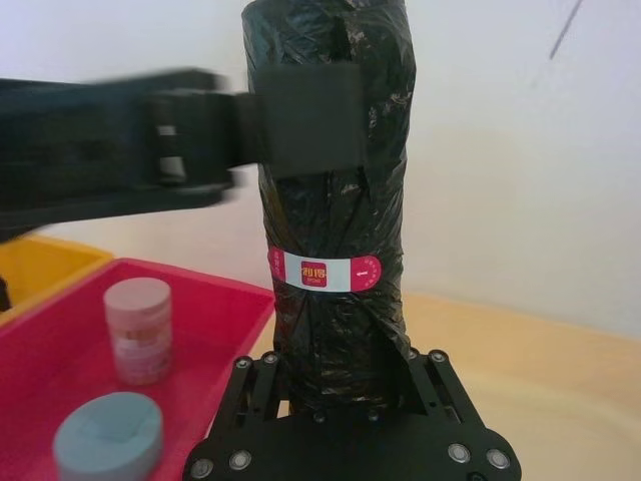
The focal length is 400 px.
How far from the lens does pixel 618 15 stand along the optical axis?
31.2 cm

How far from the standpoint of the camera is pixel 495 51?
34.4 cm

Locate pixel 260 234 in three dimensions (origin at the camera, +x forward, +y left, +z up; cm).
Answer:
(46.8, 7.3, 0.6)

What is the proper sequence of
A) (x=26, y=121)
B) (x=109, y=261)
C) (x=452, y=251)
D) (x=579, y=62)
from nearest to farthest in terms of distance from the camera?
(x=26, y=121) → (x=579, y=62) → (x=109, y=261) → (x=452, y=251)

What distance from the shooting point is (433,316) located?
0.40 meters

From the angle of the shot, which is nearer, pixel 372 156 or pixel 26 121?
pixel 26 121

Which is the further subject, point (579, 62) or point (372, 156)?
point (579, 62)

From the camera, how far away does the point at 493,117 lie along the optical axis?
0.37 meters

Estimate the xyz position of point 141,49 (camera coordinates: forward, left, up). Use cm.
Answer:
(41.7, 19.3, 20.4)

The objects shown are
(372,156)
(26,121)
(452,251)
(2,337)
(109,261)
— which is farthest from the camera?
(452,251)

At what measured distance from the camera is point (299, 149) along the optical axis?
3.44 inches

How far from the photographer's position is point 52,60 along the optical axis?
0.44 metres

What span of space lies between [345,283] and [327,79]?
2.33 inches

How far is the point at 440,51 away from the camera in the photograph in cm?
35.5

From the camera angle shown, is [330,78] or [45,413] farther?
[45,413]

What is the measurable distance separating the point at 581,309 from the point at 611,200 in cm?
12.2

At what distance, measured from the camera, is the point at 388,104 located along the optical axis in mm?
102

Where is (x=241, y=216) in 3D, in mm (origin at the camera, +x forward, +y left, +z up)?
(465, 95, 27)

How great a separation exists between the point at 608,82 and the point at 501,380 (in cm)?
29.4

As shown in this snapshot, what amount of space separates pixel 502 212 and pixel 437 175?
3.02 inches

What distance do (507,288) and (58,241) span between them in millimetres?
485

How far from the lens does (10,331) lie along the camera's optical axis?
280mm

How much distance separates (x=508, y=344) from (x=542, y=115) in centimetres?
22.3
